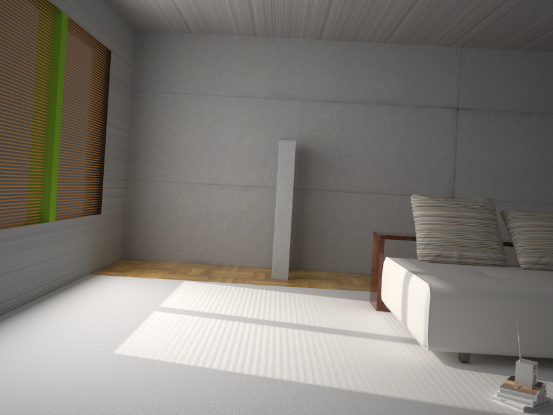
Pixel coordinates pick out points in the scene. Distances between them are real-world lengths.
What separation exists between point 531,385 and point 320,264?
471cm

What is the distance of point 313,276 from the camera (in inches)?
286

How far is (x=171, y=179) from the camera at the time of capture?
7768 mm

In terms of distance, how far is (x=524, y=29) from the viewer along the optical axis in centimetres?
673

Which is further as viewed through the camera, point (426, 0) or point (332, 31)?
point (332, 31)

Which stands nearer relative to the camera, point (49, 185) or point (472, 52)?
point (49, 185)

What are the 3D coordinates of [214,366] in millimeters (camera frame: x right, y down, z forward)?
(-377, 963, 3496)

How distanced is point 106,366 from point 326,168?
4.91 meters

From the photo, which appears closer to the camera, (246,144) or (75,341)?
(75,341)

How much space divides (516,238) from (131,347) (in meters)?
3.47

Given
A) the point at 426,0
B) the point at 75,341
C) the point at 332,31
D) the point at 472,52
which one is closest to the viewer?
the point at 75,341

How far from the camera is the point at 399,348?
4159 mm

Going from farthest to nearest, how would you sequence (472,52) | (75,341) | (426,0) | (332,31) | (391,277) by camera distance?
(472,52) → (332,31) → (426,0) → (391,277) → (75,341)

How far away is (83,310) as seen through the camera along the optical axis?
4699 mm

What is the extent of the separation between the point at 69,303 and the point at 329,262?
150 inches

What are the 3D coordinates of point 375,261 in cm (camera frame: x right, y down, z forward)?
(96, 52, 559)

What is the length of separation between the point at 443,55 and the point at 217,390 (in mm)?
6078

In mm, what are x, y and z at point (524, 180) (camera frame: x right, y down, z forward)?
(3361, -365, 7756)

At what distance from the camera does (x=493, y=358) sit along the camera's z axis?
4063mm

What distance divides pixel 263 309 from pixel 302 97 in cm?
354

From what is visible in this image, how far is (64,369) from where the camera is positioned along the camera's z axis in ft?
10.8

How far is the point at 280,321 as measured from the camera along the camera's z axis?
15.6ft

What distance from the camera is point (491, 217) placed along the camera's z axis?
526cm
